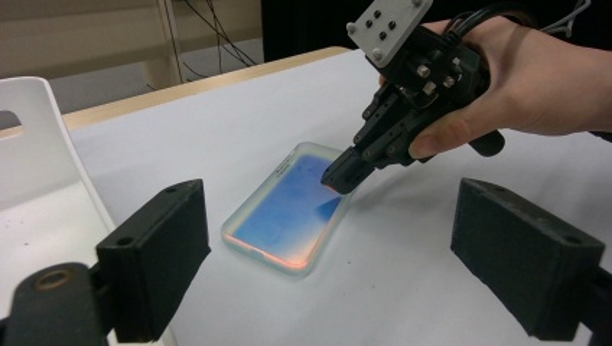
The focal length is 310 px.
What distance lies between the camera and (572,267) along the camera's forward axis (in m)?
0.063

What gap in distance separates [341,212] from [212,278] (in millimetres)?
118

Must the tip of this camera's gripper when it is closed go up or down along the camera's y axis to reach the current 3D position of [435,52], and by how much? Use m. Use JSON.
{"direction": "up", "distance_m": 0.078}

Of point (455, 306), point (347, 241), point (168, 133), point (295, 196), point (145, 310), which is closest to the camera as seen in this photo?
point (145, 310)

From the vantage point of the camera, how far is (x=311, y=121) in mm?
400

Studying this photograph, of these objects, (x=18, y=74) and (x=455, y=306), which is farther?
(x=18, y=74)

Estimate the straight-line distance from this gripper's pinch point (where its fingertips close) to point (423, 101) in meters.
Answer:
0.127

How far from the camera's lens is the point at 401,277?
0.739 ft

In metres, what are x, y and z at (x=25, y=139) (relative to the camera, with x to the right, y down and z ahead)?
(-0.223, -0.027, 0.247)

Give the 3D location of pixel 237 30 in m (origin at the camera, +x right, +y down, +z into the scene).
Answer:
(-0.374, -0.783, 1.719)

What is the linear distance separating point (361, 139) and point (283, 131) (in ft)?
0.486

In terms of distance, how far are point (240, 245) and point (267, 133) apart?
0.169 m

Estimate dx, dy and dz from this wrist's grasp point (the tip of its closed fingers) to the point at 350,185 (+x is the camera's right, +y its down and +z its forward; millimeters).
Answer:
(28, 3, 148)

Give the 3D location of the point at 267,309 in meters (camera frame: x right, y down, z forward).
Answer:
(-0.024, 0.088, 0.202)

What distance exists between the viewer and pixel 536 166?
34.3 centimetres

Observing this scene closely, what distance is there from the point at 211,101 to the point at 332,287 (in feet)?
1.043

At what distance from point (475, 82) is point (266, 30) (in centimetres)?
144.1

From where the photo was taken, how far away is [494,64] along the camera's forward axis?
19.5cm

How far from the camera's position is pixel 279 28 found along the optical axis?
4.775ft

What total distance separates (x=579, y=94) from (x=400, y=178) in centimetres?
16.1

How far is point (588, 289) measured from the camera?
6.3 cm

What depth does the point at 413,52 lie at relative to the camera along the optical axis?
0.184 metres

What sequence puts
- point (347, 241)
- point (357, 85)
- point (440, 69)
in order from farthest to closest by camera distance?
point (357, 85), point (347, 241), point (440, 69)

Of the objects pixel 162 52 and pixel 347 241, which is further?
pixel 162 52

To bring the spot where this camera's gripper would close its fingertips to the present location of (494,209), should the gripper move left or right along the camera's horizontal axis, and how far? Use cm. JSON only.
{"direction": "right", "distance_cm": 3.9}

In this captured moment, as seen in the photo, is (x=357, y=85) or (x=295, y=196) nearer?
(x=295, y=196)

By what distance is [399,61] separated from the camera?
0.607 feet
